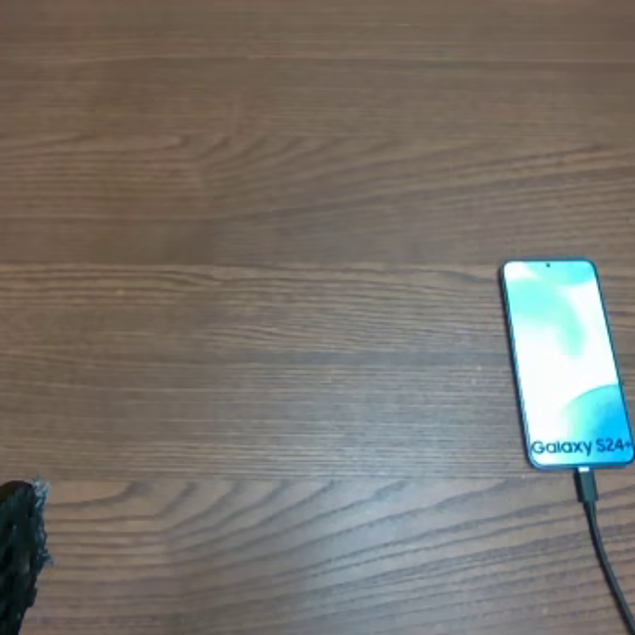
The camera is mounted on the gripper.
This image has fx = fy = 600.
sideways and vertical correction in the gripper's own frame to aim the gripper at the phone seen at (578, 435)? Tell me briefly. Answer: Shift 173 millimeters to the right and 194 millimeters down.
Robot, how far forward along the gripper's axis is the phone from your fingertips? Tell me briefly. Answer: The phone is 266 millimeters ahead.
